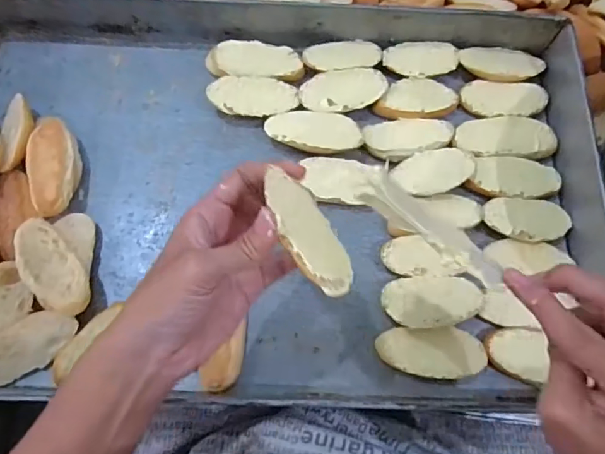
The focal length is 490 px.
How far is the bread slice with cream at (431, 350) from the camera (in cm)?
42.0
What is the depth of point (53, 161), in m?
0.448
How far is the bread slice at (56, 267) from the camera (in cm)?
40.9
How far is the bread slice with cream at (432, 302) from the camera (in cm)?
43.4
